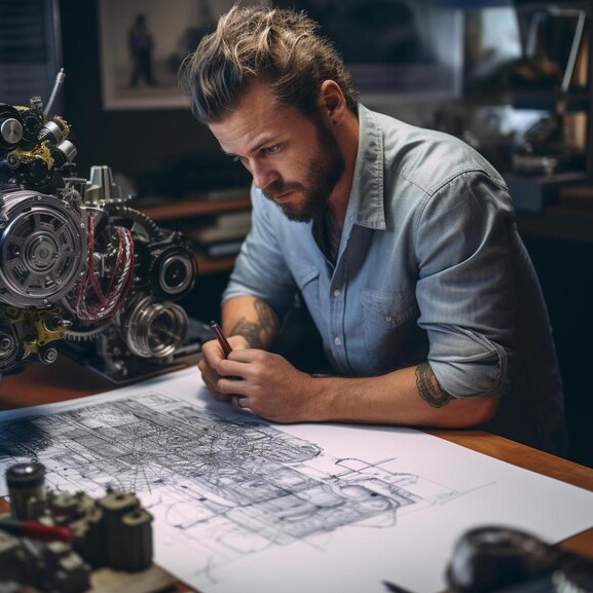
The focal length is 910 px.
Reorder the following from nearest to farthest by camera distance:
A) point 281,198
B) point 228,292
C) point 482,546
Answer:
point 482,546
point 281,198
point 228,292

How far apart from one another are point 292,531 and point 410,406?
0.43 meters

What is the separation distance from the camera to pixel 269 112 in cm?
164

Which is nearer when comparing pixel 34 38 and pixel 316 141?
pixel 316 141

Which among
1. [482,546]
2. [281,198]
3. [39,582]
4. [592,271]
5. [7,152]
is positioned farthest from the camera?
[592,271]

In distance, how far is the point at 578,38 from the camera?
3389mm

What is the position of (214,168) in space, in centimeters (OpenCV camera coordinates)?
(-32, -50, 355)

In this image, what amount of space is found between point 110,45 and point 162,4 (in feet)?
0.89

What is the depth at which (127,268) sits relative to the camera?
1696 millimetres

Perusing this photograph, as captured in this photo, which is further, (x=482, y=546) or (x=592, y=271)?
(x=592, y=271)

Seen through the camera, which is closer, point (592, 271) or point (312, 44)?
point (312, 44)

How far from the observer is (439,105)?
4.16 m

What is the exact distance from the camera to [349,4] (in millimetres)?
3843

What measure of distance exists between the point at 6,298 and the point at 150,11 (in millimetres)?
2223

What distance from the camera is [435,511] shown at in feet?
4.06

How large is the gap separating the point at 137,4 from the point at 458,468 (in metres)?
2.53

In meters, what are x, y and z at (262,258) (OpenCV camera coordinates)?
(-0.08, -0.09, 2.07)

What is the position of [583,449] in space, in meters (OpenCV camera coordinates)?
(0.94, 0.50, 3.00)

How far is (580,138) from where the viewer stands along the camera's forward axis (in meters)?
3.53

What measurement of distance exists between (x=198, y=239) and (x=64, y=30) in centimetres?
88

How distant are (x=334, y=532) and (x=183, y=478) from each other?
0.28 metres

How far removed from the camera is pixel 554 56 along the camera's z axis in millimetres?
3473

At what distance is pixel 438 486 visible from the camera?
4.31ft
